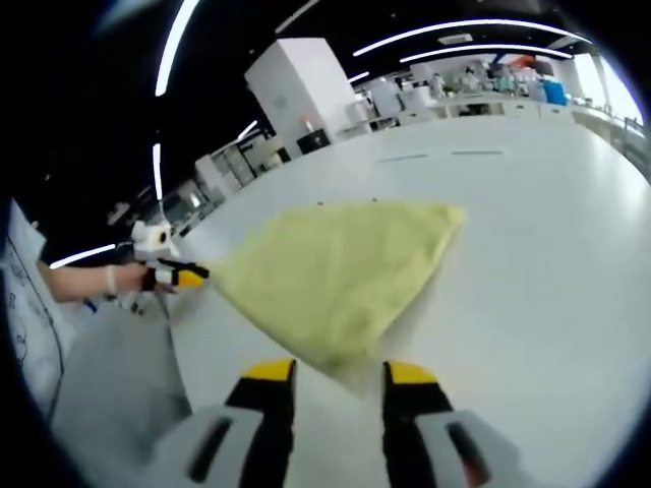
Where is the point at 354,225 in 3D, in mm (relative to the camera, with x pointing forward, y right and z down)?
(271, 23, -48)

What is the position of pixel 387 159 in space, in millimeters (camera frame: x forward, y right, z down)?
(472, 125, -254)

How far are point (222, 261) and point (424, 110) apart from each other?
235.3 centimetres

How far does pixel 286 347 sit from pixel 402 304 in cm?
10.3

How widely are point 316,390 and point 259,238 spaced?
330 mm

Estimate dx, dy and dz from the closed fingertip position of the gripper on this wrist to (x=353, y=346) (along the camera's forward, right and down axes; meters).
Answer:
(0.012, 0.001, 0.003)

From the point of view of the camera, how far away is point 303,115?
241.0 cm

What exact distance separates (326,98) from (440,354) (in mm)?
3201

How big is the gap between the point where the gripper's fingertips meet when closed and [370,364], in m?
0.02

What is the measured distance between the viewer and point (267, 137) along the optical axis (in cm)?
300.8

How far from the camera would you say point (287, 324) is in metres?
0.19

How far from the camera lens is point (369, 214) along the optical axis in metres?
0.28

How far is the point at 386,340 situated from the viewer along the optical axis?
140 millimetres

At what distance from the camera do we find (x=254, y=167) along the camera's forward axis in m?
5.68

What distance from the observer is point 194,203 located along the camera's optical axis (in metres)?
4.91

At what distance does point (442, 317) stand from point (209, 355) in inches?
9.74

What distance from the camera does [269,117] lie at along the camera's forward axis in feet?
8.78

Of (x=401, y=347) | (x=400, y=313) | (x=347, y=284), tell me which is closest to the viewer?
(x=401, y=347)

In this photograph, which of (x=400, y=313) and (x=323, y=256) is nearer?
(x=400, y=313)

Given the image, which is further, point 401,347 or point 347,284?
point 347,284

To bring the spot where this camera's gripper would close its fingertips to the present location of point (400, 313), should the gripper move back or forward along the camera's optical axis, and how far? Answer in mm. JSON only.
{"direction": "forward", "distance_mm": 23}

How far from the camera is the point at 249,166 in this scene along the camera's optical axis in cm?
566.9

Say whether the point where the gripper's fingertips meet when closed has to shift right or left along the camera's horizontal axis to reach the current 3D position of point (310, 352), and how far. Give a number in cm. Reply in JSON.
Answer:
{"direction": "left", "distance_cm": 3.1}

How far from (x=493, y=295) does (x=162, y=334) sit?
0.52m

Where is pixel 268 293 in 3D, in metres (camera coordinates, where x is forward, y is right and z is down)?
(0.244, -0.081, 0.037)

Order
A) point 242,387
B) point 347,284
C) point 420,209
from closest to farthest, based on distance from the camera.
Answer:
point 242,387
point 347,284
point 420,209

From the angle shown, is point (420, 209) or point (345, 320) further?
point (420, 209)
